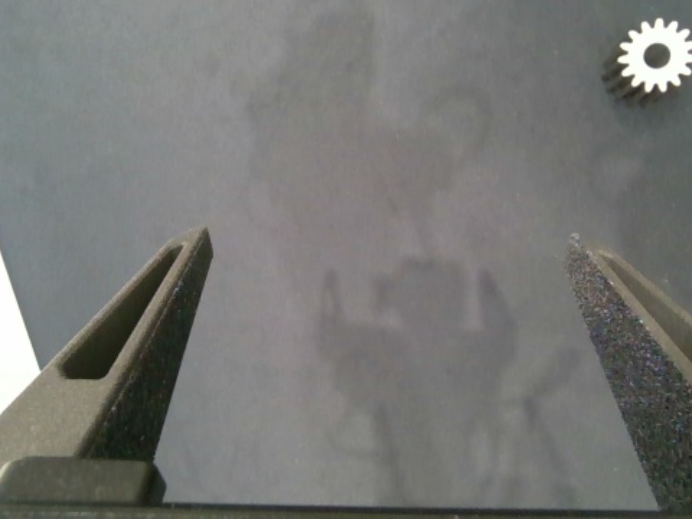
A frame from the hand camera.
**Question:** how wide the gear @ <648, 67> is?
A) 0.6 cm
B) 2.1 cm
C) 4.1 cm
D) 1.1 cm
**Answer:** C)

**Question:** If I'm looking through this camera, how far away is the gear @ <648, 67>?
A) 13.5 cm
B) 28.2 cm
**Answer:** B)

